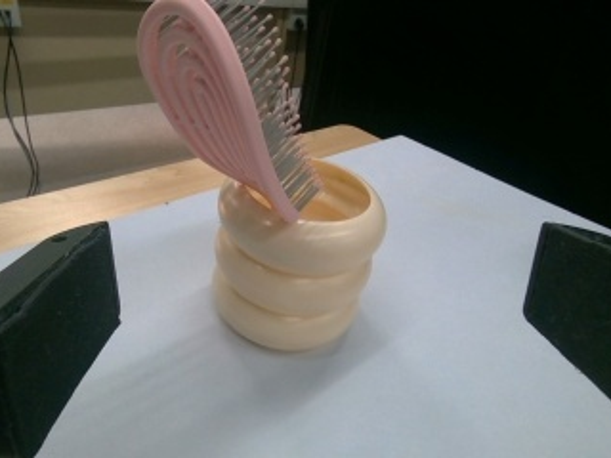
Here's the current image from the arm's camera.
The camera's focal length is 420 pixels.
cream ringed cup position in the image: column 293, row 268
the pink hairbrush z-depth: 0.148 m
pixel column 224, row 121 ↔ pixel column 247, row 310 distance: 0.130 m
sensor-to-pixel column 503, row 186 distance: 0.545 m
